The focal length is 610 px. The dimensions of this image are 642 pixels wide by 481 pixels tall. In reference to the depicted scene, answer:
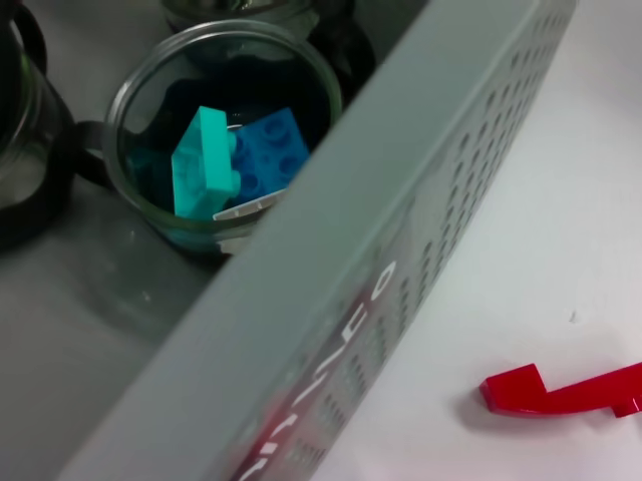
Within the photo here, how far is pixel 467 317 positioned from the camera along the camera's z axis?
0.211 m

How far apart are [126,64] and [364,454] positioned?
0.606 ft

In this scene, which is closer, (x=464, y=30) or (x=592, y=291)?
(x=464, y=30)

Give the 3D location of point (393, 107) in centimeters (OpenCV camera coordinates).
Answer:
(0.8, -1.4, 6.1)

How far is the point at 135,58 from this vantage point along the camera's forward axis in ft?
0.861

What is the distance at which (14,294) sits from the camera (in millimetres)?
230

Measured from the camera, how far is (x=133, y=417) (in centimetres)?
5.3

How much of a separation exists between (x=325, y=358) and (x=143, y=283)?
13.9cm

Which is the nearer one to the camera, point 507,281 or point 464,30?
point 464,30

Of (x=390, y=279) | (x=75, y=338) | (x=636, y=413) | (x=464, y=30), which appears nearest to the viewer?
(x=464, y=30)

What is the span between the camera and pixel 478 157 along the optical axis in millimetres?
139

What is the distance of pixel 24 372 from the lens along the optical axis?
219 millimetres

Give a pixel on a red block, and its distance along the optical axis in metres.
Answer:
(562, 394), 0.186 metres

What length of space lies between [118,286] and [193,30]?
0.312 feet

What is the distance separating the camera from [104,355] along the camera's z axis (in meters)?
0.218

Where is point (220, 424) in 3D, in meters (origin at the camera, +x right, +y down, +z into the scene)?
(-0.008, 0.015, 0.052)

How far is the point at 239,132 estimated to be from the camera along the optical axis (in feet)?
0.717

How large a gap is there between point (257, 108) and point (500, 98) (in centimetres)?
11.9
